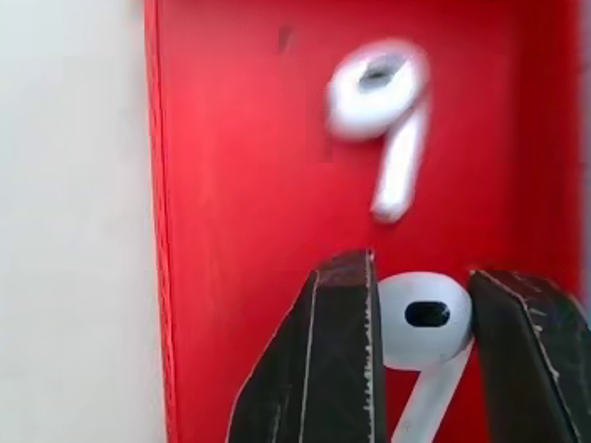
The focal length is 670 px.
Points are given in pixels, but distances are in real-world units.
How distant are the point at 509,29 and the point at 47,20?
0.299 feet

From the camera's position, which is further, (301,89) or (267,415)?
(301,89)

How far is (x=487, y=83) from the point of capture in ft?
0.426

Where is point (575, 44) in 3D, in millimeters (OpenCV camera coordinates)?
(50, -32, 114)

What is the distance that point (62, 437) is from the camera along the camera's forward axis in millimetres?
139

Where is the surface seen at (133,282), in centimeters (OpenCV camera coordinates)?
(-3.3, 1.2, 13.9)

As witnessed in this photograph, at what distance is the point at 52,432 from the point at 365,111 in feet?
0.297

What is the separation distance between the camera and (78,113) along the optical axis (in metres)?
0.137

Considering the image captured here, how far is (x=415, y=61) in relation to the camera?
5.10 inches

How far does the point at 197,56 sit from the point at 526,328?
85 millimetres

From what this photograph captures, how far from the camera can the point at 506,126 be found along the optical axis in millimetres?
130

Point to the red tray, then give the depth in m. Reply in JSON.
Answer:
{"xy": [242, 177], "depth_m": 0.133}

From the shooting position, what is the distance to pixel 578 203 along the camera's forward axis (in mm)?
116

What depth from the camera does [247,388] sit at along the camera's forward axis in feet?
0.222

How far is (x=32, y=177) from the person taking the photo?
5.41 inches

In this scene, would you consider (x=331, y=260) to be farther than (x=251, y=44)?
No

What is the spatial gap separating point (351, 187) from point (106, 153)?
5.0 centimetres

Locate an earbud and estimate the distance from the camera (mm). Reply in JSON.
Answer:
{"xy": [425, 344], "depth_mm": 96}

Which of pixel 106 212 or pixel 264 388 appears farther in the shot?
pixel 106 212
